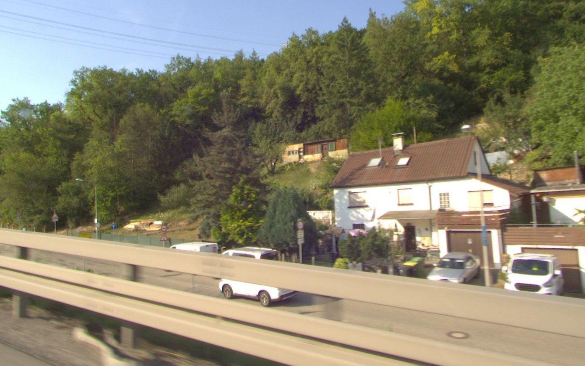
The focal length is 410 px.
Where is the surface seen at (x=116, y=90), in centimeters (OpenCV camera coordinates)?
(-3155, -1589, 7199)

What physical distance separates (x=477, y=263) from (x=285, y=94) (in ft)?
161

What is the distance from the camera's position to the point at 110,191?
5507cm

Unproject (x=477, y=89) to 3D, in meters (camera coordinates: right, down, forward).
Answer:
(24.53, -11.94, 55.00)

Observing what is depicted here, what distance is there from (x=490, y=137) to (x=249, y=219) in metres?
32.8

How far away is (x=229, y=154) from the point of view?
32455mm

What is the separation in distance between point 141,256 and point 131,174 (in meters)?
24.9

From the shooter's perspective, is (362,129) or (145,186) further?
(145,186)

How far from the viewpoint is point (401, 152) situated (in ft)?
111

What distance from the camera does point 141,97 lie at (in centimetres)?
7227

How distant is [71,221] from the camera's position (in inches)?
2274

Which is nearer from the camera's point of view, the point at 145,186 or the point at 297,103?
the point at 145,186

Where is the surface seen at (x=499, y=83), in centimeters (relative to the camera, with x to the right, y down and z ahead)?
(2748, -1277, 5506)

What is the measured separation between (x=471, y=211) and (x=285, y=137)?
44.9 metres

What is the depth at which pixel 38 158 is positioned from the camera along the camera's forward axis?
65274mm

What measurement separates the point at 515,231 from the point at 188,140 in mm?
56797

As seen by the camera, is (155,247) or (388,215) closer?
(388,215)

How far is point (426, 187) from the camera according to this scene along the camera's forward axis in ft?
97.6

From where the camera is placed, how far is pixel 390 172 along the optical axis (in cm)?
3219

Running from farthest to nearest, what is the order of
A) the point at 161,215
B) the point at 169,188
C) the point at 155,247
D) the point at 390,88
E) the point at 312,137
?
the point at 312,137 > the point at 169,188 > the point at 390,88 > the point at 161,215 > the point at 155,247

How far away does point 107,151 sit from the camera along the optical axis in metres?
55.1

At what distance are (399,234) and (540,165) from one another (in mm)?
12422

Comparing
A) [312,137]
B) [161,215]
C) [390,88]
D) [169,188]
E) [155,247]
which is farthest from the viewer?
[312,137]
